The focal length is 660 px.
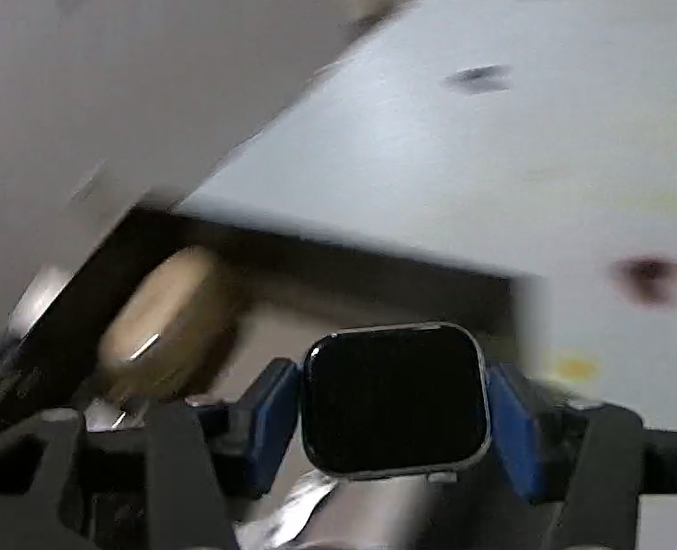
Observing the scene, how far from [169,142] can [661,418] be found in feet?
3.79

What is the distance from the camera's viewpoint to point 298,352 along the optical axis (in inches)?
12.44

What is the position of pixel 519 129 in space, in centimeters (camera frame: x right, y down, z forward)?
(10.8, -8.7, 38.0)

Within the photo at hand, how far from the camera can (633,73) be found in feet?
1.27

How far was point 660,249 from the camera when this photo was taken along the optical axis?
0.30 metres

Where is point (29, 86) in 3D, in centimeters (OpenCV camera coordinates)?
(-52.6, -30.2, 99.8)

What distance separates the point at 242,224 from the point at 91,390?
0.375 ft

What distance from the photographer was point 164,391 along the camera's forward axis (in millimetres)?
307

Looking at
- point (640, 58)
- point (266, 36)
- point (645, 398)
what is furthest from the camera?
point (266, 36)

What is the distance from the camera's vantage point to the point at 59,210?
1.13 metres

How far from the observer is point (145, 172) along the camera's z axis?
1243 mm

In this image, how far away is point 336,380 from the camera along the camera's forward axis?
13.3cm

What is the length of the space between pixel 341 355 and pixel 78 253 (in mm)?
1176

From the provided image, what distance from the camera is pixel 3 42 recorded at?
3.057 feet

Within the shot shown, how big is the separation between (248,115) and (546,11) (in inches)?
38.93

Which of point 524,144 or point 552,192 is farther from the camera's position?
point 524,144

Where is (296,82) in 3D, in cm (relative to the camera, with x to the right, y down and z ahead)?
(-9.7, -42.6, 143.0)

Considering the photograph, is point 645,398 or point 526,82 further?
point 526,82

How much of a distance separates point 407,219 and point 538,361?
0.12 meters

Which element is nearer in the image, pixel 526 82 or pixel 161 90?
pixel 526 82

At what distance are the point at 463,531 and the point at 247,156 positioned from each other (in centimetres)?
28.9

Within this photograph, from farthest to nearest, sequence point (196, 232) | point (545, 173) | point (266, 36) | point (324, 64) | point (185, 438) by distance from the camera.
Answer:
point (324, 64)
point (266, 36)
point (545, 173)
point (196, 232)
point (185, 438)

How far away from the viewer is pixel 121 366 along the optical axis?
29.7 cm
